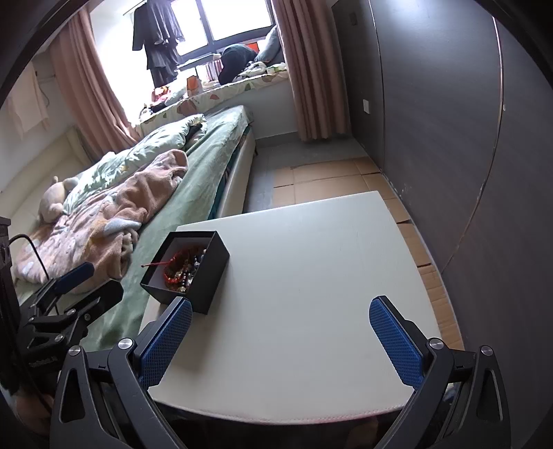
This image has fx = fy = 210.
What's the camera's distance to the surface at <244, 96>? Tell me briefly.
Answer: Depth: 1418 millimeters.
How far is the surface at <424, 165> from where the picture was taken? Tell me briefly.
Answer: Looks like 663 millimeters.
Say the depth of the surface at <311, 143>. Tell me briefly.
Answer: Maybe 1632 millimeters.
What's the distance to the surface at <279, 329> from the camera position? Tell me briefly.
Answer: Close to 251 millimeters.
